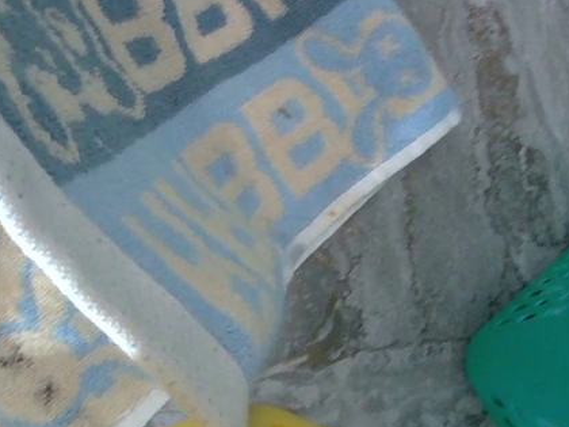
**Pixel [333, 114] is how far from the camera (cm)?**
21.2 centimeters

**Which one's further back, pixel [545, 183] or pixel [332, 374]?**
pixel [545, 183]

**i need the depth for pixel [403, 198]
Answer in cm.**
23.4 centimeters

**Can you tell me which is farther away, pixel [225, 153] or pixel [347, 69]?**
pixel [347, 69]

